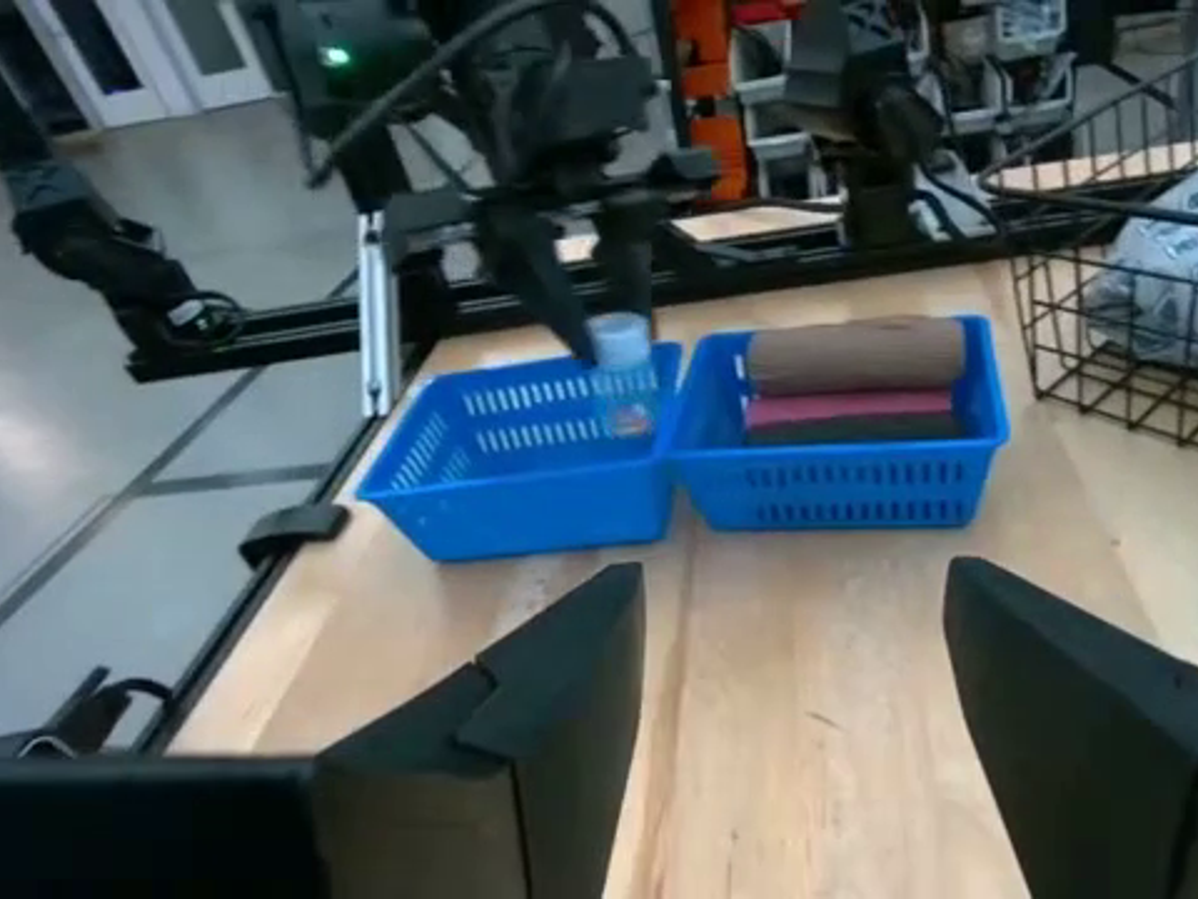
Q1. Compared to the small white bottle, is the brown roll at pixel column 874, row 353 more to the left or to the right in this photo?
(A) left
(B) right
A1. (B)

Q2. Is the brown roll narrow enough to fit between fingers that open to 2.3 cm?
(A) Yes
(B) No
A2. (B)

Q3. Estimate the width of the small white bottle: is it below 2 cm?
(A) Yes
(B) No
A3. (B)

